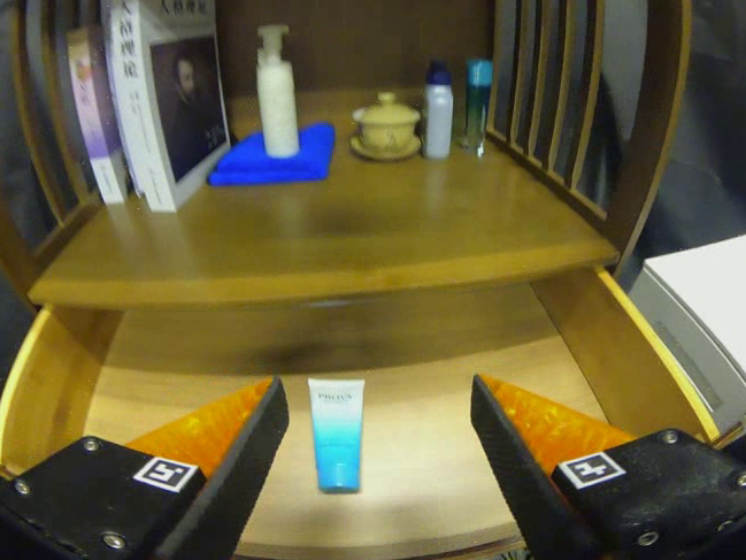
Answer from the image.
narrower than 100 millimeters, the lidded ceramic cup? Reply YES or NO.
=> YES.
What depth does the camera see the white pump bottle at?
=> About 394 millimeters.
Can you estimate how far the lidded ceramic cup at (386, 127) is from the countertop stand books at (163, 96)?
=> About 244 millimeters.
Let me know the depth of the countertop stand books.
=> About 303 millimeters.
please estimate depth for the blue cloth
=> About 423 millimeters.
